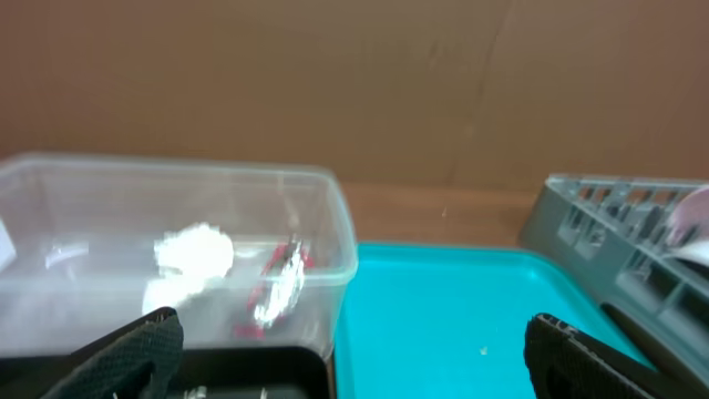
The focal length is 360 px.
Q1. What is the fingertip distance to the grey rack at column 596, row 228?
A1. Approximately 442 millimetres

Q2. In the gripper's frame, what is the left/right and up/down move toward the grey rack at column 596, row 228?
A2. 289 millimetres right, then 147 millimetres down

